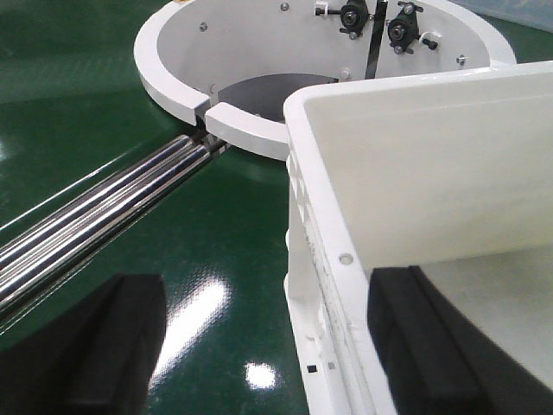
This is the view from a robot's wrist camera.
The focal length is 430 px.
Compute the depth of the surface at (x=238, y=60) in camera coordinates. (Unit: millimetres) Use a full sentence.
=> The camera sees the surface at (x=238, y=60) at a depth of 1027 mm.
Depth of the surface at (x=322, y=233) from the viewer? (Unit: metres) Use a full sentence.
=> From the lens, the surface at (x=322, y=233) is about 0.208 m away.
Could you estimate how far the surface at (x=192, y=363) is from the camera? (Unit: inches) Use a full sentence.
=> Seen from the camera, the surface at (x=192, y=363) lies at a depth of 15.9 in.
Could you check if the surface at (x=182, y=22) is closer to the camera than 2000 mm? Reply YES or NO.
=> YES
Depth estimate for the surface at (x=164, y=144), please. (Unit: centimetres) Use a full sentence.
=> From the lens, the surface at (x=164, y=144) is about 63.2 cm away.
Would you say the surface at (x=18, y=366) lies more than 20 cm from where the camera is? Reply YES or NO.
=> NO
